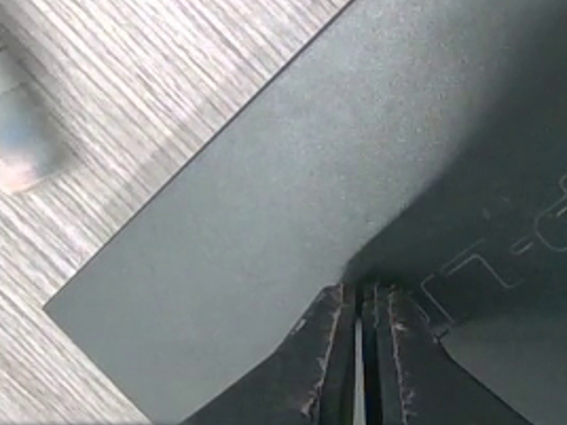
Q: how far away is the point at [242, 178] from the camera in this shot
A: The point at [242, 178] has a depth from the camera of 0.151 m.
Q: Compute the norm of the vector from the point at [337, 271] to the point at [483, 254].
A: Measured in 3D, the distance from the point at [337, 271] to the point at [483, 254] is 0.027 m.
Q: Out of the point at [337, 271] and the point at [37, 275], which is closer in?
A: Between the point at [337, 271] and the point at [37, 275], the one that comes first in depth is the point at [337, 271].
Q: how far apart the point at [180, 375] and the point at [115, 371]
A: Measured point to point, the point at [180, 375] and the point at [115, 371] are 0.015 m apart.
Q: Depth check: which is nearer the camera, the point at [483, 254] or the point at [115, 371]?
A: Of the point at [483, 254] and the point at [115, 371], the camera is closer to the point at [483, 254].
